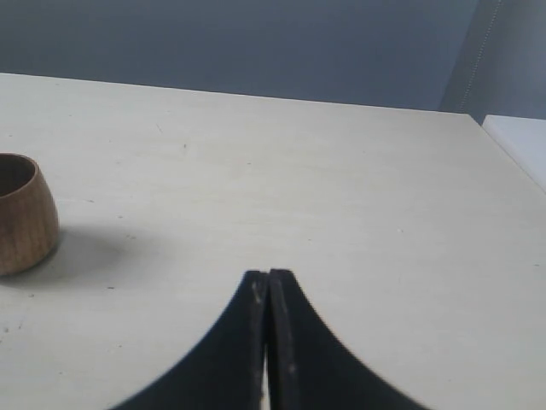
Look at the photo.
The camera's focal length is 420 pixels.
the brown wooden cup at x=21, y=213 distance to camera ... 29.8 cm
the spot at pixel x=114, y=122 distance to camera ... 55.1 cm
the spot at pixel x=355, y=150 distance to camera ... 55.6 cm
